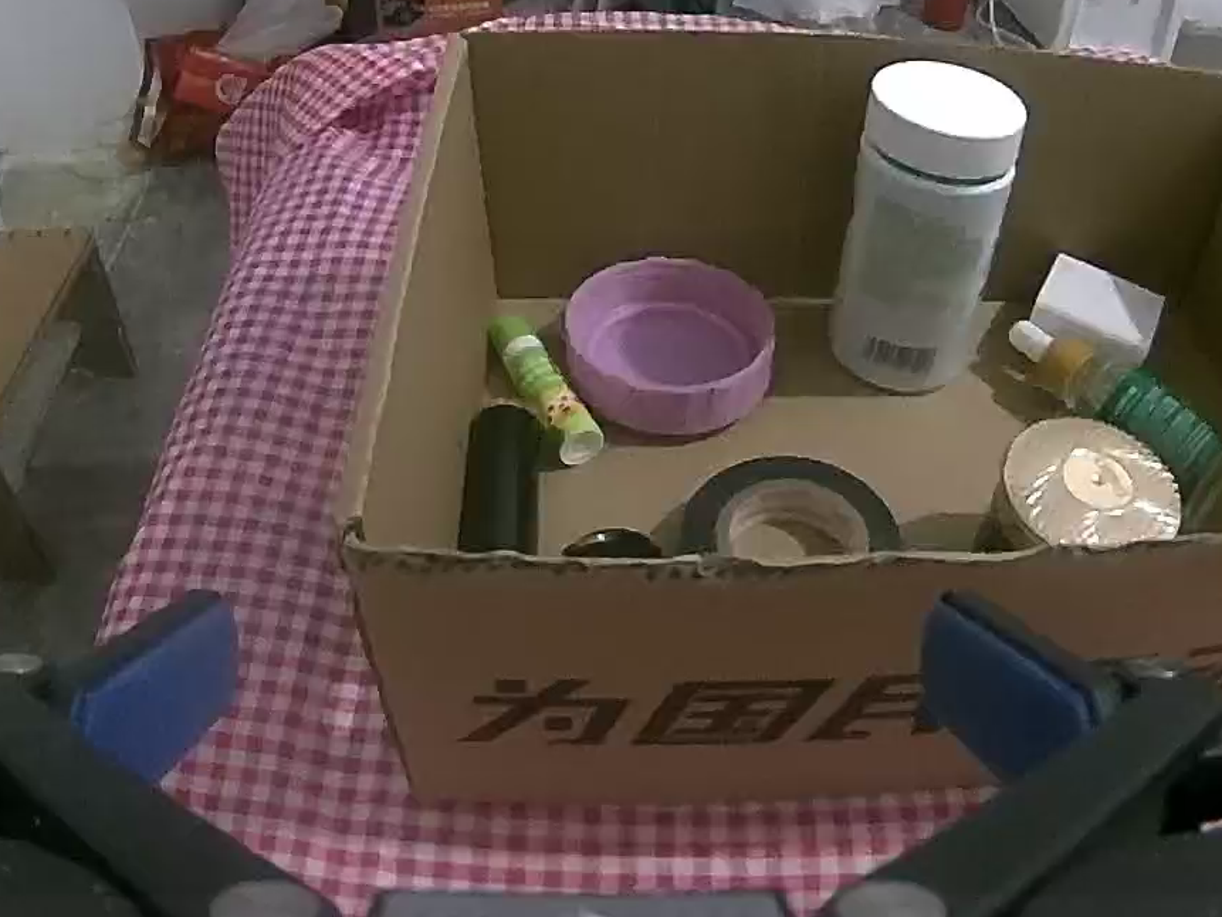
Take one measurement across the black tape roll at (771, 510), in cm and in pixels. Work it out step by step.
Real size ≈ 6.3 cm
Opposite edges: (684, 508), (889, 508)
Apparent size = 889 − 684 = 205 px
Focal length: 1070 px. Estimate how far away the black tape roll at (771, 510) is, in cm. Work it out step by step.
Depth = focal length × real size ÷ apparent size = 1070 × 6.3 ÷ 205 = 32.9 cm
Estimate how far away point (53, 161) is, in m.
1.400
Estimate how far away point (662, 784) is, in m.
0.244
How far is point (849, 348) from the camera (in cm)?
37.1
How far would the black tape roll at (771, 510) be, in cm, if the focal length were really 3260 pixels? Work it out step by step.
Depth = focal length × real size ÷ apparent size = 3260 × 6.3 ÷ 205 = 100.2 cm
